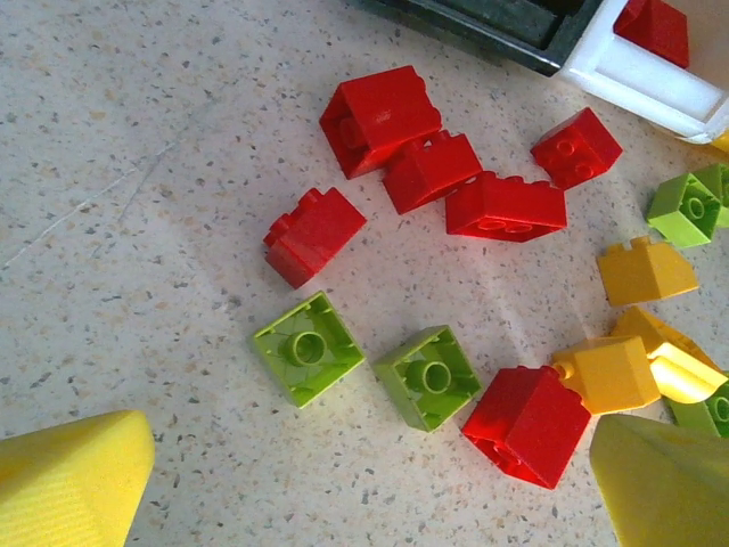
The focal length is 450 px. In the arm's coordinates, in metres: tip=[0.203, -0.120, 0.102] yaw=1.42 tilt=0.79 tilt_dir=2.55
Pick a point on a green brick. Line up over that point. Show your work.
Green brick: pixel (308, 345)
Going straight down, the gripper lands at: (279, 405)
Error right in the picture: about 0.007 m
Error up in the picture: about 0.023 m
Picture right, in the arm's axes = (cos(yaw), sin(yaw)) = (cos(1.42), sin(1.42)) = (0.150, 0.989)
Picture up, in the arm's axes = (-sin(yaw), cos(yaw)) = (-0.989, 0.150)
Move = error right * picture right + error up * picture up = 0.007 * (0.150, 0.989) + 0.023 * (-0.989, 0.150) = (-0.022, 0.010) m
New position = tip + move = (0.203, -0.120) + (-0.022, 0.010) = (0.181, -0.110) m
Length of the move = sqrt((-0.022)^2 + 0.010^2) = 0.024 m
Already lined up (within 0.02 m)? 0.024 >= 0.02, so no
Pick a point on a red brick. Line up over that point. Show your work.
Red brick: pixel (526, 424)
Going straight down, the gripper lands at: (279, 405)
Error right in the picture: about 0.096 m
Error up in the picture: about -0.007 m
Picture right, in the arm's axes = (cos(yaw), sin(yaw)) = (cos(1.42), sin(1.42)) = (0.150, 0.989)
Picture up, in the arm's axes = (-sin(yaw), cos(yaw)) = (-0.989, 0.150)
Move = error right * picture right + error up * picture up = 0.096 * (0.150, 0.989) + (-0.007) * (-0.989, 0.150) = (0.021, 0.094) m
New position = tip + move = (0.203, -0.120) + (0.021, 0.094) = (0.224, -0.026) m
Length of the move = sqrt(0.021^2 + 0.094^2) = 0.096 m
Already lined up (within 0.02 m)? 0.096 >= 0.02, so no
